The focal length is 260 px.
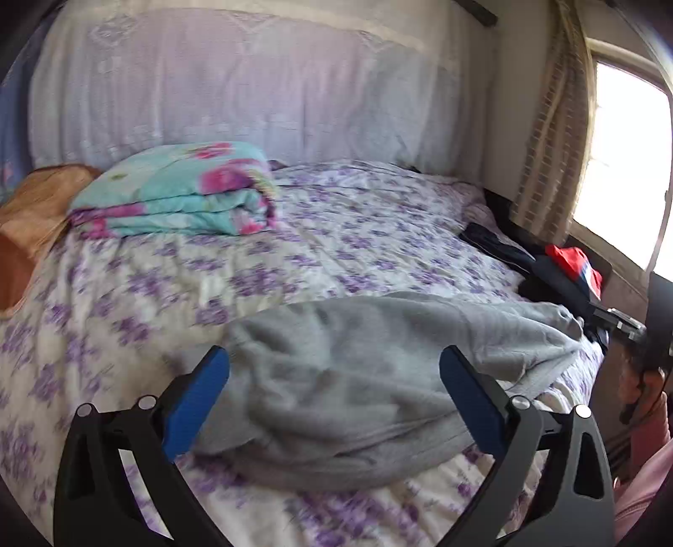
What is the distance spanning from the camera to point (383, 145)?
2.764 feet

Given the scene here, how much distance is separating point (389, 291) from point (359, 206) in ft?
1.385

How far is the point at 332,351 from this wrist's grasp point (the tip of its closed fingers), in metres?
0.071

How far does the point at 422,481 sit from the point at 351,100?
958mm

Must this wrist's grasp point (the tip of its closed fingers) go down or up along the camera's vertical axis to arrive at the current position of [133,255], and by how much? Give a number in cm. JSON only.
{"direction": "up", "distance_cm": 6.9}

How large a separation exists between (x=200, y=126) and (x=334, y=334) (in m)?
0.747

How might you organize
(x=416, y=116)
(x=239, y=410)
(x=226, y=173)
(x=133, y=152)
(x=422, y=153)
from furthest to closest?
(x=422, y=153) > (x=416, y=116) > (x=133, y=152) > (x=226, y=173) > (x=239, y=410)

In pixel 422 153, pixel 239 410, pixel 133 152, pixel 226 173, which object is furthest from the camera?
pixel 422 153

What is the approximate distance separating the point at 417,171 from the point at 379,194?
29.4 centimetres

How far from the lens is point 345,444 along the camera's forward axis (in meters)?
0.140

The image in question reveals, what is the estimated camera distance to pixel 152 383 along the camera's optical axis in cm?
17.3

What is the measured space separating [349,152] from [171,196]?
2.107ft

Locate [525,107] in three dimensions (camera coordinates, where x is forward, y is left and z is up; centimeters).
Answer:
(76.7, -91.2, 81.0)

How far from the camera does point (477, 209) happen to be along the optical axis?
958mm

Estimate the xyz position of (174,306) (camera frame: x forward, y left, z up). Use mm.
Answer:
(263, 187, -34)

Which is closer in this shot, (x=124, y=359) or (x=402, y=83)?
(x=124, y=359)

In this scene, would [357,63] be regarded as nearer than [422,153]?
Yes

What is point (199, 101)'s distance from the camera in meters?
0.551

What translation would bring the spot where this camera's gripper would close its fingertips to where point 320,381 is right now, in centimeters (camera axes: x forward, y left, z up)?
(3.9, 0.9, -3.7)

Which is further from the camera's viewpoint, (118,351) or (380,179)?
(380,179)

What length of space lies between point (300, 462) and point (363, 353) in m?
0.099

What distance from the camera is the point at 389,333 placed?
220 millimetres

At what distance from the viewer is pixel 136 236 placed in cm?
36.0

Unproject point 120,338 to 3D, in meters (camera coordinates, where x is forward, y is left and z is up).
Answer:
(0.196, 0.220, -0.062)

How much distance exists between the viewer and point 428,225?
0.771 metres

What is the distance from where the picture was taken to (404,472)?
14.2cm

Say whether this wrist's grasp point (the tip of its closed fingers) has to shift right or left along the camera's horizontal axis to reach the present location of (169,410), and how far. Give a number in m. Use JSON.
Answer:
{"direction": "left", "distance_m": 0.049}
